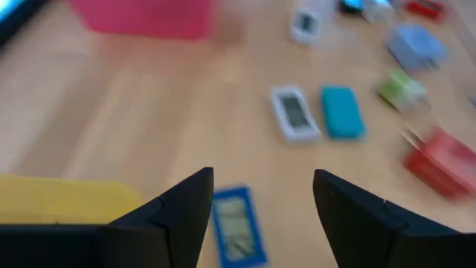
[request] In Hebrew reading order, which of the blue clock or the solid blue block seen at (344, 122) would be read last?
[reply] the blue clock
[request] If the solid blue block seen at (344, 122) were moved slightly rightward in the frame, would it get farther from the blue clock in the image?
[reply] yes
